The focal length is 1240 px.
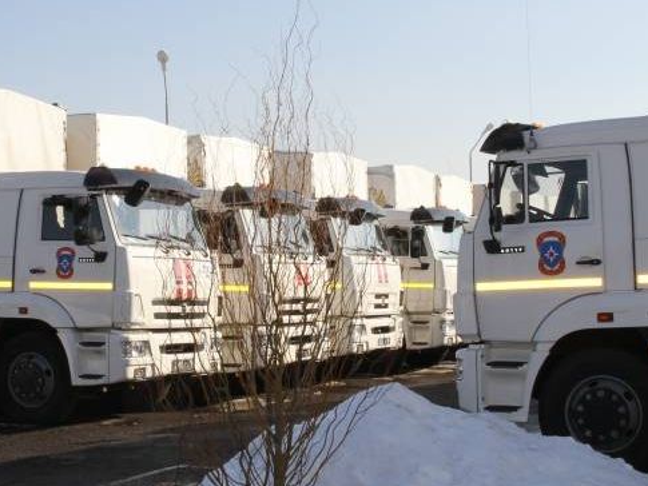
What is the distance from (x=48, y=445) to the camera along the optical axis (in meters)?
12.1

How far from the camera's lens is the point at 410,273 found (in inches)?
811

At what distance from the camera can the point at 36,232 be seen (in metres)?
13.6

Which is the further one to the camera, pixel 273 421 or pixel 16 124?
pixel 16 124

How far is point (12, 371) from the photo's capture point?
13.8m

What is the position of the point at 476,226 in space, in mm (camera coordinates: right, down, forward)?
(1292, -140, 10647)

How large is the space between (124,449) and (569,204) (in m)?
4.81

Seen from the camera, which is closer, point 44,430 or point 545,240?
point 545,240

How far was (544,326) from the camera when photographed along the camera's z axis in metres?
10.2

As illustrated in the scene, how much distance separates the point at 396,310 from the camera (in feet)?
64.7

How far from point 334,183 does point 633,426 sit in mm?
3313

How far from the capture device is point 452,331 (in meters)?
21.0

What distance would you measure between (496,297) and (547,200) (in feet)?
2.97

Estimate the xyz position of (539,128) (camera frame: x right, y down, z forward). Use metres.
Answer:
(1.80, -0.96, 10.58)

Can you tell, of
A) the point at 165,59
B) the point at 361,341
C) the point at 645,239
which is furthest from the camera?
the point at 165,59

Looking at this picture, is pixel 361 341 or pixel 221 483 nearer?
pixel 221 483

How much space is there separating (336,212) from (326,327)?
5.43 ft

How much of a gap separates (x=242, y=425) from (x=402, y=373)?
14.5 meters

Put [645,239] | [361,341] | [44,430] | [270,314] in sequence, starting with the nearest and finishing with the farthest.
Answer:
[270,314] < [645,239] < [44,430] < [361,341]

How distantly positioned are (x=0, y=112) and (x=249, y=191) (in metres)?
7.91

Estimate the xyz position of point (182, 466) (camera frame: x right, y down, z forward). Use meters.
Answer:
(-1.21, 1.91, 10.46)

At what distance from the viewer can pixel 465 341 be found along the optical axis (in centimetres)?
1072

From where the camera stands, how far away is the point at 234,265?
24.1ft
